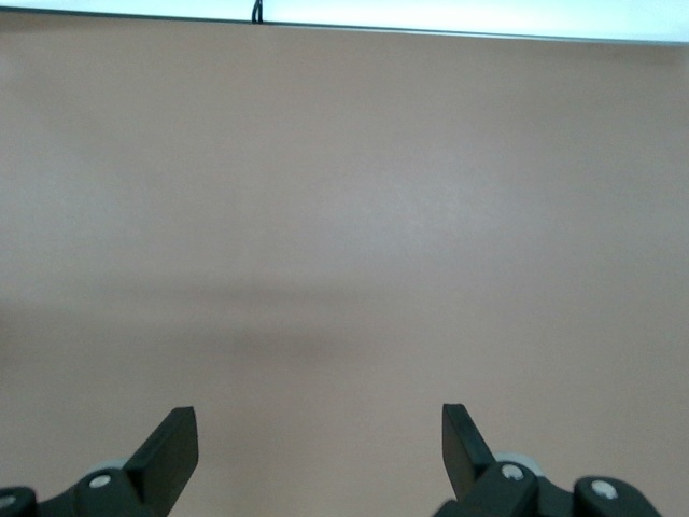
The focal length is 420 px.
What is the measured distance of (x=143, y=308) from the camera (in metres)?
0.663

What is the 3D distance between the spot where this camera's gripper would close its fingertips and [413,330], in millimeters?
505

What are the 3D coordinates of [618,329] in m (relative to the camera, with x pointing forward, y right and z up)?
(0.642, 0.422, -0.107)

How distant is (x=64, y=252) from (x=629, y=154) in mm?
900

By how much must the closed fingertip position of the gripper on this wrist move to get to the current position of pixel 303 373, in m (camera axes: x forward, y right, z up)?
(0.497, -0.059, -0.119)

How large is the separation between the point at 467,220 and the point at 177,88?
1.635 feet

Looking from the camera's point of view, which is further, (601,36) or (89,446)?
(89,446)

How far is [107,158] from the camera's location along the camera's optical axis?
656 millimetres

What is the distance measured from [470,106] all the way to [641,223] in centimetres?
31.8

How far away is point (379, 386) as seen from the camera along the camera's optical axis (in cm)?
65.8

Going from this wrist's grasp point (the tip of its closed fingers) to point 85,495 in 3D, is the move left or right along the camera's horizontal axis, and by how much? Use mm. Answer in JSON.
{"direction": "left", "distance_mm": 51}

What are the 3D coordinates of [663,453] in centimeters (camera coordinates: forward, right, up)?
(64.8, 49.6, -30.4)

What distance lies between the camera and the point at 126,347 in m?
0.666

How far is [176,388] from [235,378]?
9.8cm

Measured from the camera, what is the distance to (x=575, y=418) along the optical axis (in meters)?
0.650

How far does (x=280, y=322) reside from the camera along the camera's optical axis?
659 mm

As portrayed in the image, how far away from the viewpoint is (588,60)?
631 millimetres

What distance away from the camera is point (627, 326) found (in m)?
0.642

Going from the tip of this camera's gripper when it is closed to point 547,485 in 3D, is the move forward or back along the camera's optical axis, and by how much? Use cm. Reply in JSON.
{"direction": "back", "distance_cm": 5.9}

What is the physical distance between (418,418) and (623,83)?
60.6 centimetres

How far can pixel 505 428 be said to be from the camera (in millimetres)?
654

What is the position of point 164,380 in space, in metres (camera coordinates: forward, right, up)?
(0.666, -0.295, -0.194)

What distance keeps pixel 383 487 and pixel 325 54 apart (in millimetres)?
689
